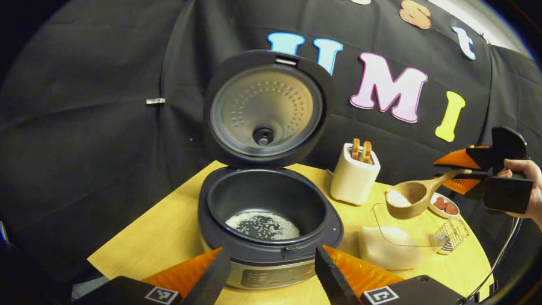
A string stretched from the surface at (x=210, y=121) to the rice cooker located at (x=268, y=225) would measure 265 millimetres.
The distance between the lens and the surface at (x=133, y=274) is 217 millimetres.
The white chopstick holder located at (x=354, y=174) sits 552 millimetres from the camera.
